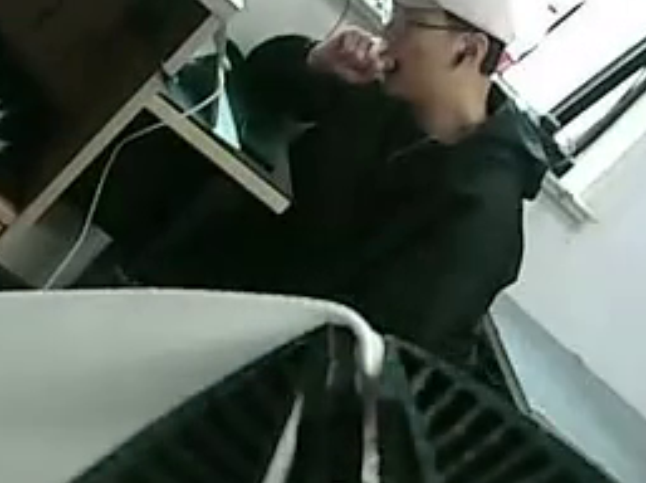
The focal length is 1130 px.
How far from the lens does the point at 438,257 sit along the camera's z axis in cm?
151.4

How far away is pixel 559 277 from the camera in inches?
108.13

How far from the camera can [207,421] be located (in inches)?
4.48

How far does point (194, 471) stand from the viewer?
10.7 cm

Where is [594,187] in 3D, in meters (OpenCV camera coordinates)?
(0.644, -0.128, 2.644)

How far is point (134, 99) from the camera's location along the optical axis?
151.8 cm

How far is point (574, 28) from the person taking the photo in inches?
104.44

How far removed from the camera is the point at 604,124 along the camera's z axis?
2701 mm

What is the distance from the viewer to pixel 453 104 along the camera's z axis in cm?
165.2

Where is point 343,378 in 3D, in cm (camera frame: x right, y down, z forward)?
(0.2, 1.5, 12.8)

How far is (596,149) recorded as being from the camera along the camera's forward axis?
8.832 feet
